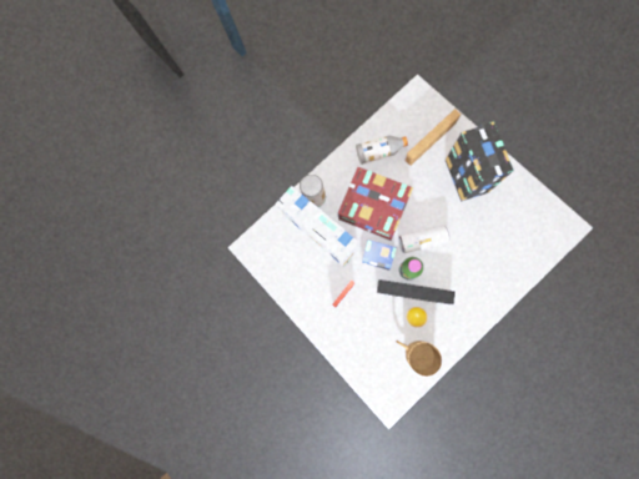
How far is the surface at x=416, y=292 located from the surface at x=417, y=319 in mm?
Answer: 73
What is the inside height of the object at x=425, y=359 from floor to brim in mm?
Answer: 92
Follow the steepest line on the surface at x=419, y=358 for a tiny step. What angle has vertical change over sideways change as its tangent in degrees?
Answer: 0
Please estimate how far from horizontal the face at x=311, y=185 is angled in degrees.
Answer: 0
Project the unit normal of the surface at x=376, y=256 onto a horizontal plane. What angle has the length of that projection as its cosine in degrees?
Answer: 89
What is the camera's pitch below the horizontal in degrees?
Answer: 79
